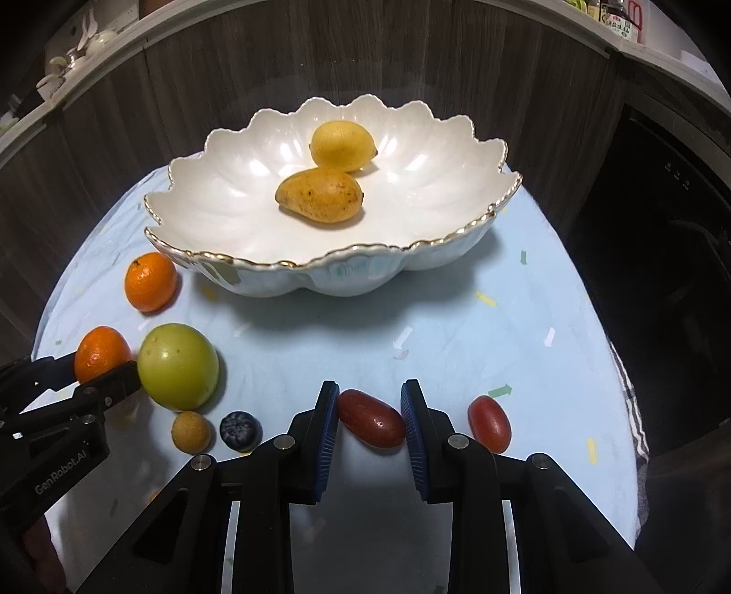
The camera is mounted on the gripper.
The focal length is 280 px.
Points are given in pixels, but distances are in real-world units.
Calculate the distance from the point at (258, 353) to the point at (438, 437).
Roughly 11.6cm.
What's the camera depth reading for the point at (438, 437)?
Roughly 7.9cm.
What depth does the camera see the point at (406, 464) at?
Roughly 12.1cm.
What depth would a depth sensor at the camera report for the point at (559, 407)?
Roughly 12.9cm.
What's the straight distance from the point at (559, 407) over to the point at (346, 425)?
Roughly 12.0cm.
is the point at (346, 425) more distant from the lens than the point at (542, 353)
No.
Report the depth value at the point at (274, 402).
Roughly 14.0cm.
Depth reading at the point at (258, 353)?
Roughly 15.6cm.
